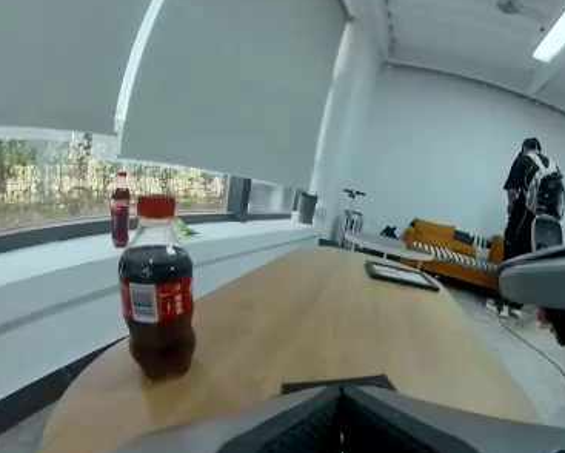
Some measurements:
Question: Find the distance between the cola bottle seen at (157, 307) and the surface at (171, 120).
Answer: about 1.02 metres

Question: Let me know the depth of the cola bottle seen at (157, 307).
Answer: about 0.17 metres

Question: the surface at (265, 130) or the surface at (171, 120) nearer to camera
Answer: the surface at (171, 120)

